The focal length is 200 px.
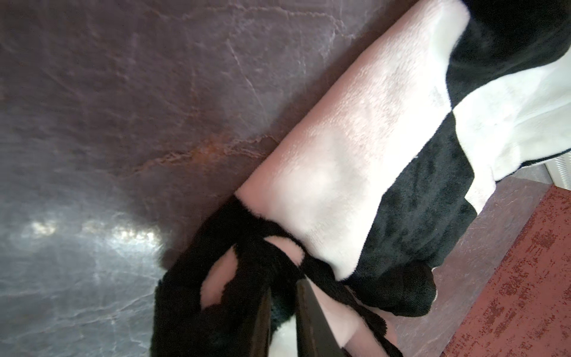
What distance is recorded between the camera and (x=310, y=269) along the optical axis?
4.73 inches

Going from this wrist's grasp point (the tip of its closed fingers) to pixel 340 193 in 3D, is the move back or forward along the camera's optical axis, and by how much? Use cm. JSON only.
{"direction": "forward", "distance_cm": 2.5}

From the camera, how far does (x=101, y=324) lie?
99 mm

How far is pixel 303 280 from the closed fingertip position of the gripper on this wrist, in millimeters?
13

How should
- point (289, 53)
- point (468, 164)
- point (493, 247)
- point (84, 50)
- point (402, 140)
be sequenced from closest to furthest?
point (84, 50) → point (289, 53) → point (402, 140) → point (468, 164) → point (493, 247)

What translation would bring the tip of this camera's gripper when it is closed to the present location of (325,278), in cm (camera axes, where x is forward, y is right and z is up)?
(3.0, 2.6, -0.9)

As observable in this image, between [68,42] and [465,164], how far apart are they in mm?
260

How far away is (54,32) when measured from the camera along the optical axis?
62 millimetres

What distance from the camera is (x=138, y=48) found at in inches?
2.83

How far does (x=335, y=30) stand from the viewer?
10.2 cm

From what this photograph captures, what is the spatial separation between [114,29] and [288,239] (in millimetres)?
112

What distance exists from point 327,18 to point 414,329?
17.89 inches

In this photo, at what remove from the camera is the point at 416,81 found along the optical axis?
0.116 meters

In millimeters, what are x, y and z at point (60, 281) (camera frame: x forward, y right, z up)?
(85, -95, -42)

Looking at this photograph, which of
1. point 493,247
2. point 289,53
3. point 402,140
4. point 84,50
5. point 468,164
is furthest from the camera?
point 493,247

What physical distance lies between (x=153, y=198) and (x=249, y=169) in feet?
0.151

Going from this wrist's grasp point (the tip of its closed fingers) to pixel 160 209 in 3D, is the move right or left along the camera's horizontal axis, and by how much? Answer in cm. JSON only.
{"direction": "left", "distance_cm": 5.8}

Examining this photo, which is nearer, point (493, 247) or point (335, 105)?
point (335, 105)

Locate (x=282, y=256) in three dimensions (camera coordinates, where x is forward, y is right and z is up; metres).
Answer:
(0.095, -0.001, -0.035)

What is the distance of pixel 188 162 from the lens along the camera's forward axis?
9.2 centimetres

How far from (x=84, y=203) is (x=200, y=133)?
5.2cm

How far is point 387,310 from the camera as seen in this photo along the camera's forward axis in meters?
0.202

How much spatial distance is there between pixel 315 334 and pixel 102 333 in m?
0.112

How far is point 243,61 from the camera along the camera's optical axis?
89 mm

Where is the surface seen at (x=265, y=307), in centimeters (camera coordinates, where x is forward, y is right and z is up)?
(7.7, -0.7, -4.7)

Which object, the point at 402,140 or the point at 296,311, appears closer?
the point at 296,311

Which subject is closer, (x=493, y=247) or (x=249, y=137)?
(x=249, y=137)
